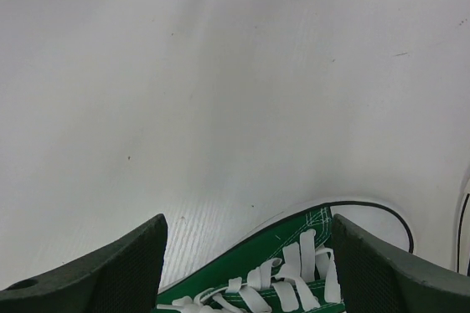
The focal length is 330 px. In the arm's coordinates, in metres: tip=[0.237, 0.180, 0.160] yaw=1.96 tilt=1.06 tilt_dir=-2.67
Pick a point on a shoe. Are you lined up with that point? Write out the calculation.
Shoe: at (272, 284)
Going straight down, the gripper lands at: (270, 229)
Offset right in the image ≈ 0.004 m
Offset up in the image ≈ -0.040 m
Image right, in the arm's axes = (cos(yaw), sin(yaw)) = (cos(1.96), sin(1.96)) = (-0.379, 0.925)
Image up, in the arm's axes = (-sin(yaw), cos(yaw)) = (-0.925, -0.379)
Move = offset right · image right + offset up · image up = 0.004 · (-0.379, 0.925) + (-0.040) · (-0.925, -0.379) = (0.035, 0.019) m
New position = tip + move = (0.237, 0.180) + (0.035, 0.019) = (0.272, 0.199) m
Length of the move = √(0.035² + 0.019²) = 0.040 m
Lined up (within 0.02 m)? 0.040 ≥ 0.02, so no
